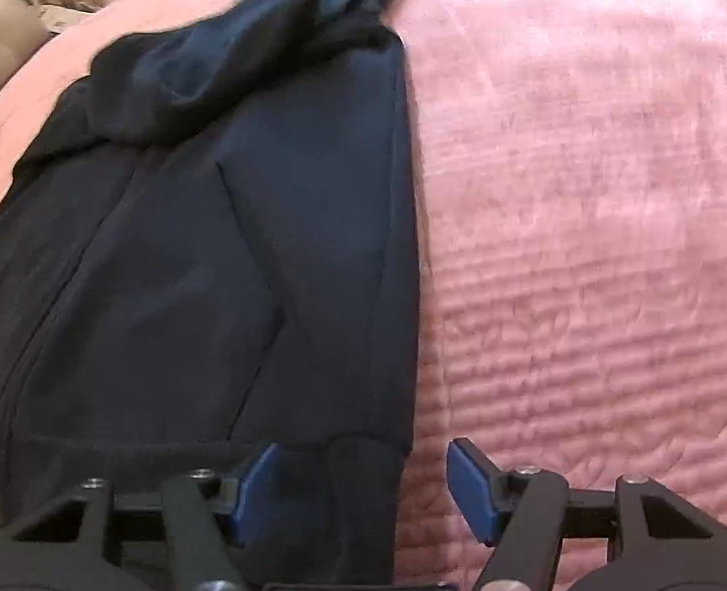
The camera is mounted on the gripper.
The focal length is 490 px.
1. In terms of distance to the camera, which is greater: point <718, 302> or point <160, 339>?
point <160, 339>
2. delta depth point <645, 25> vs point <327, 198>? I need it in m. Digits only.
0.059
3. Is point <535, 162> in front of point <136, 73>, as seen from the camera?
yes
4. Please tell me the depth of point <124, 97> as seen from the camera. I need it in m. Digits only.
0.466
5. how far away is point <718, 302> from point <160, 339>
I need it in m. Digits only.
0.299
